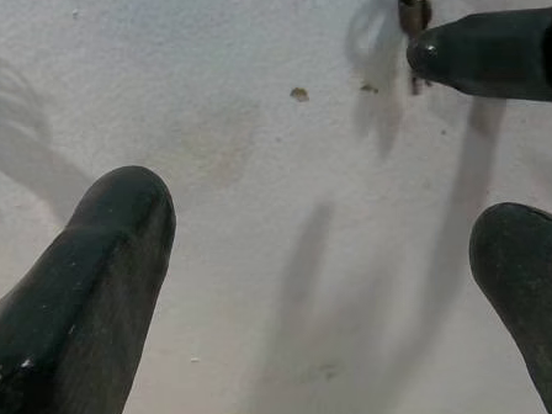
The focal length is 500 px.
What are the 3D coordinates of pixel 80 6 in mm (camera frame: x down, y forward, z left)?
(-87, 211, 85)

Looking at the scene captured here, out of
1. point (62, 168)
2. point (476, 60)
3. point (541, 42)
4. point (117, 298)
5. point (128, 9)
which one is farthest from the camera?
point (62, 168)

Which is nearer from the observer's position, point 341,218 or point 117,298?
point 117,298

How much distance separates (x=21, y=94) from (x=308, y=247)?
16.1 centimetres

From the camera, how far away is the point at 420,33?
0.672 feet

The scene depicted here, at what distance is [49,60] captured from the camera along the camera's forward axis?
220mm

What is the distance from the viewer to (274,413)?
33.4cm

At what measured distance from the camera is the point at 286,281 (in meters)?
0.288

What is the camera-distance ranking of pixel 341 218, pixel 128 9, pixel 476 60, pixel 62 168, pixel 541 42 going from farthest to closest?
pixel 341 218 → pixel 62 168 → pixel 128 9 → pixel 476 60 → pixel 541 42

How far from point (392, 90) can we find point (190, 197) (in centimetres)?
11.6

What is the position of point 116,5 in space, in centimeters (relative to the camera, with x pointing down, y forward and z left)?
(-8.8, 21.3, 7.0)

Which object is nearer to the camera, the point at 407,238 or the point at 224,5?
the point at 224,5

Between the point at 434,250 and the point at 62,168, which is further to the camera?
the point at 434,250

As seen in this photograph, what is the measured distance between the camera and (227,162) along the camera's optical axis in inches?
9.87

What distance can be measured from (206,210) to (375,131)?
0.097 meters

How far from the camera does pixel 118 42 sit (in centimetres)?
22.0

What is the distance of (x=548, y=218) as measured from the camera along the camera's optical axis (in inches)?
3.39

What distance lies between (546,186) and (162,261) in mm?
250

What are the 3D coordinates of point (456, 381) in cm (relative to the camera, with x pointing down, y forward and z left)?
(11.9, 33.9, -12.3)

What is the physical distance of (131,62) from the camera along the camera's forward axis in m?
0.224

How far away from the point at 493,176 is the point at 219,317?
0.174m

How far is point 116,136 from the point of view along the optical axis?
23.8 cm
